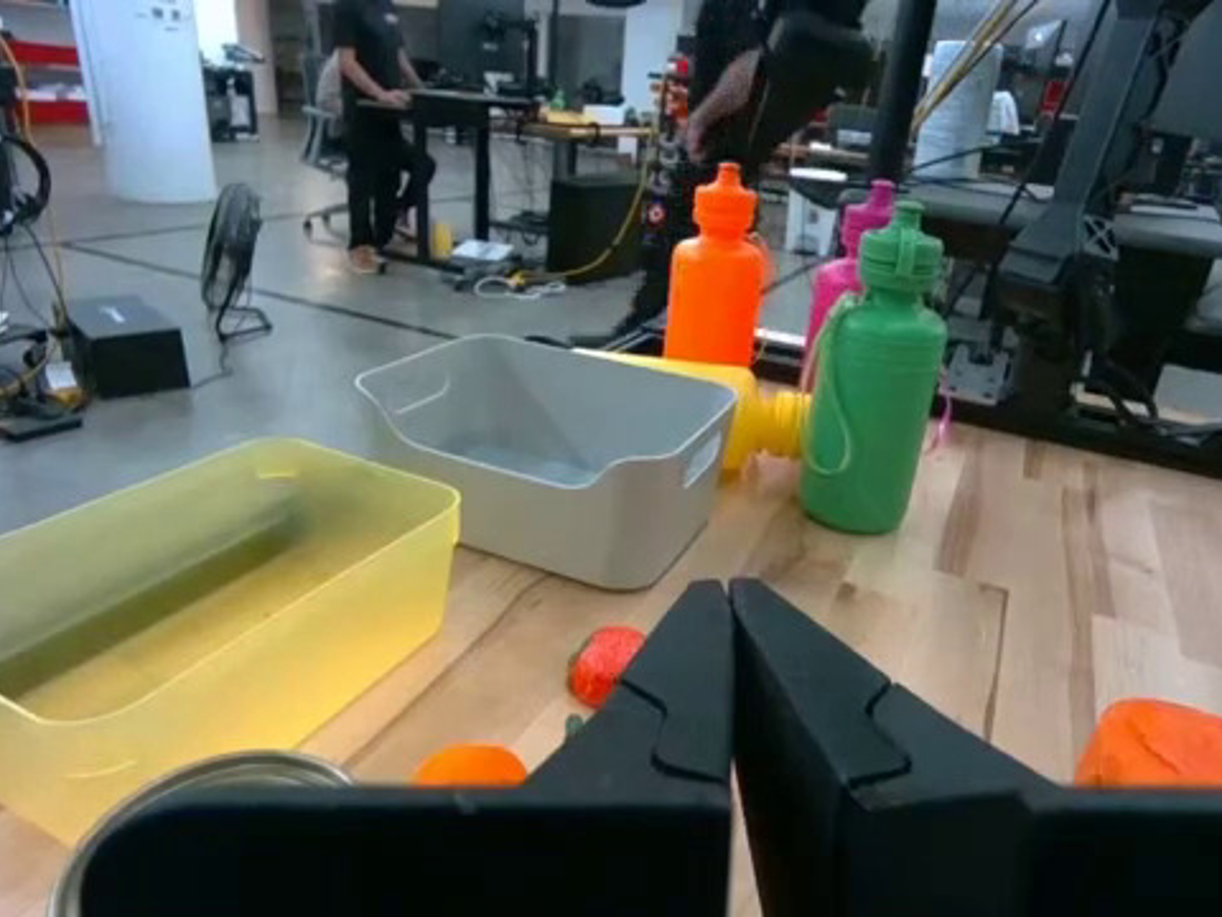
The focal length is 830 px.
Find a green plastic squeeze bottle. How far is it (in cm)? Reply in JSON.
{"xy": [882, 355], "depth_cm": 46.8}
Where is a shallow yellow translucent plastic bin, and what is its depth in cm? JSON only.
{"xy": [151, 635], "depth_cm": 36.2}
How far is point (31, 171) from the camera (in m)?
4.089
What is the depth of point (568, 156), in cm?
475.4
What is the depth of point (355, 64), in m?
3.628
